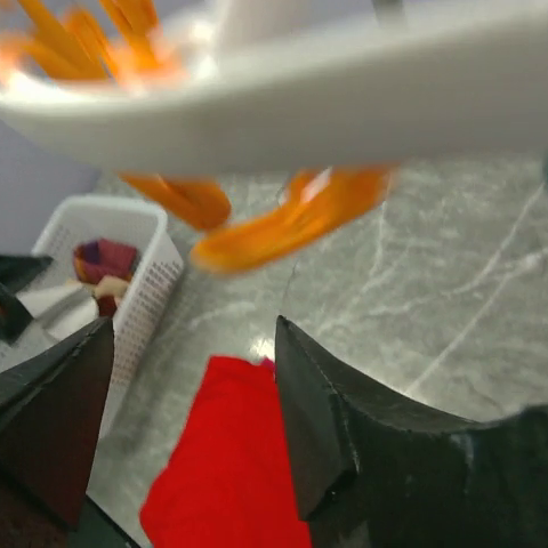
(1) sideways offset the red cloth at pixel column 224, row 490 vs gripper
1: 2.1 cm right
2: 2.1 cm left
Solution: 1: 2.1 cm right
(2) How far in front of the end effector tip, along its axis, is the red cloth at pixel column 224, row 490?
1: 14.5 cm
2: 7.1 cm
3: 1.7 cm
4: 3.5 cm
Solution: 4: 3.5 cm
